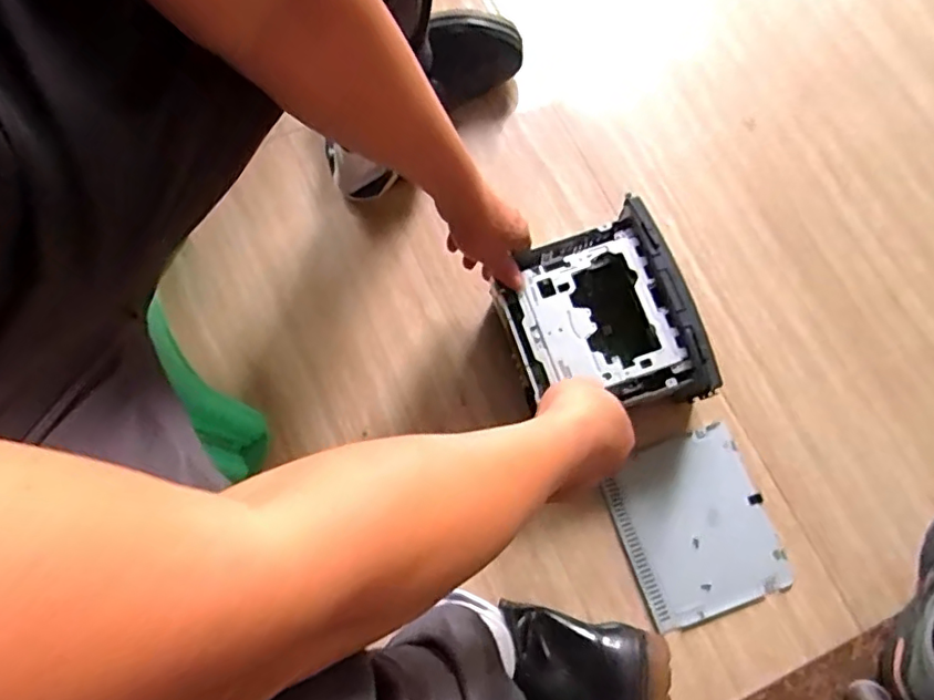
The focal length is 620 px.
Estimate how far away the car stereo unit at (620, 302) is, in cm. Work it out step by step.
Opposite edges: (630, 195), (702, 399)
Actual size ≈ 22.8 cm
Size in pixels = √((702 - 630)² + (399 - 195)²) = 216 px
Depth = focal length × actual size / size in pixels = 620 × 22.8 / 216 = 65.4 cm
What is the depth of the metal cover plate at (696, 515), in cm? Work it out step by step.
Opposite edges: (660, 442), (729, 611)
Actual size ≈ 19.5 cm
Size in pixels = √((729 - 660)² + (611 - 442)²) = 183 px
Depth = focal length × actual size / size in pixels = 620 × 19.5 / 183 = 66.1 cm
